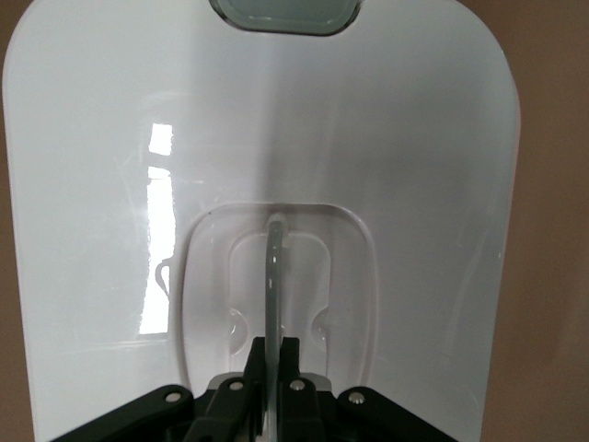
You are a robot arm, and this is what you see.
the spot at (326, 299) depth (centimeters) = 24
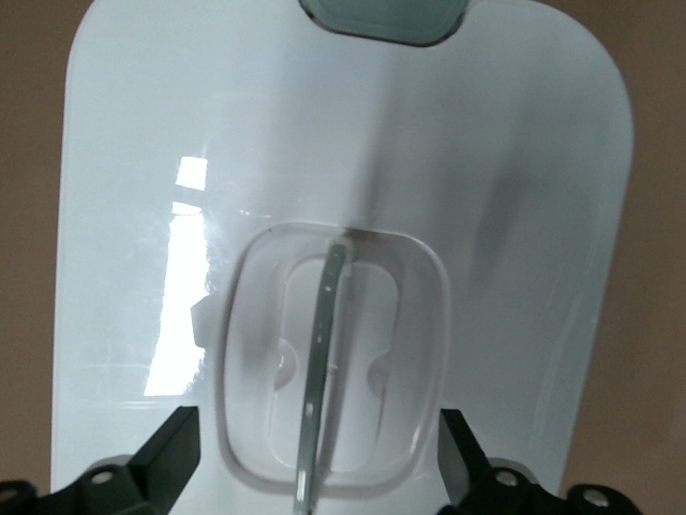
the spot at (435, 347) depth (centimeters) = 21
